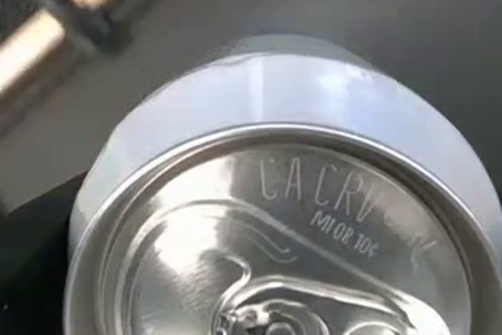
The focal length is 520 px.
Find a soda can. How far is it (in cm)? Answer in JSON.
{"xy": [290, 244], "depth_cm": 6.6}
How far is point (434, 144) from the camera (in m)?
0.071
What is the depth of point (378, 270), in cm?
6.7
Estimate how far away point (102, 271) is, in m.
0.071
